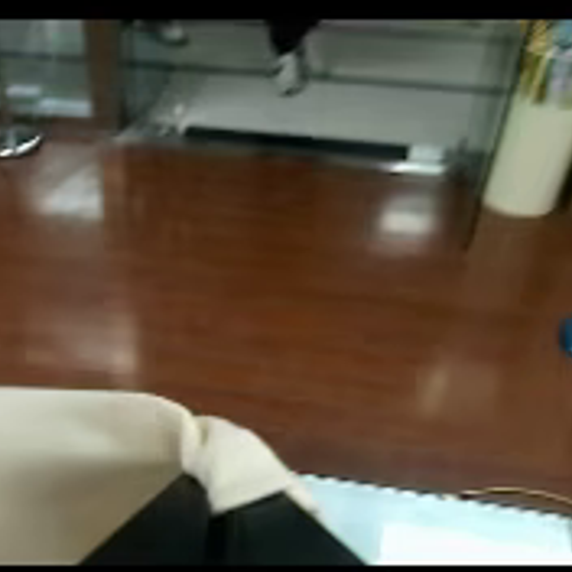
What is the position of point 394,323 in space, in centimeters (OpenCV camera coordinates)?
(16.1, 5.6, 112.7)

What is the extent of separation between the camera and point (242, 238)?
1.273 metres

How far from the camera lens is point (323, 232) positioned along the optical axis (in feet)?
4.291

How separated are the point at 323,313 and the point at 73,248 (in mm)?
430

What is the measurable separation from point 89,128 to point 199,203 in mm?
368

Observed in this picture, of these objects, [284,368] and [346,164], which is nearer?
[284,368]

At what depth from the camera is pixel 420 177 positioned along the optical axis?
4.847 ft

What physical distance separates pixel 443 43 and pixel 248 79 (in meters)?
0.368

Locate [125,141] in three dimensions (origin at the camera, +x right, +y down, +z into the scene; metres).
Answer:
(-0.328, -0.296, 1.518)

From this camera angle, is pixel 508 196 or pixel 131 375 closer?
pixel 131 375

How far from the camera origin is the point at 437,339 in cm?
110.5

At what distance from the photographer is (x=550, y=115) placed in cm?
129.0

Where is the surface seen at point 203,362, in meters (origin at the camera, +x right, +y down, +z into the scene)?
(-0.115, 0.106, 1.027)

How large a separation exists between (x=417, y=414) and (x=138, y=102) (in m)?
0.923

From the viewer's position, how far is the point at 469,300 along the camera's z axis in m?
1.185

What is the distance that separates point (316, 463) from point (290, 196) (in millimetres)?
618

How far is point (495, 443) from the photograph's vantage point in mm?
956

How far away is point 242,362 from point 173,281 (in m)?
0.211

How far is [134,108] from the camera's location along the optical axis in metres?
1.560

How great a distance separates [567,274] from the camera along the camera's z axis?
1.255 metres
